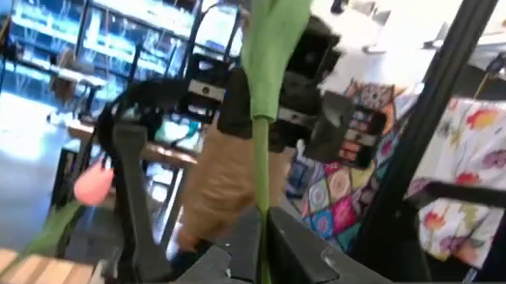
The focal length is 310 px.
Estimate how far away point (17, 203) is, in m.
2.220
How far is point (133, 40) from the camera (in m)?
4.079
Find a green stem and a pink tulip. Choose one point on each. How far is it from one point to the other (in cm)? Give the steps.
Green stem: pixel (261, 121), depth ≈ 10.7 cm
Pink tulip: pixel (93, 184), depth ≈ 34.2 cm
Difference across the image ≈ 16.8 cm
Depth difference = 34.2 - 10.7 = 23.5 cm
Distance = √(difference across the image² + depth difference²) = √(16.8² + 23.5²) = 28.9 cm
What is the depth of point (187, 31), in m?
4.321
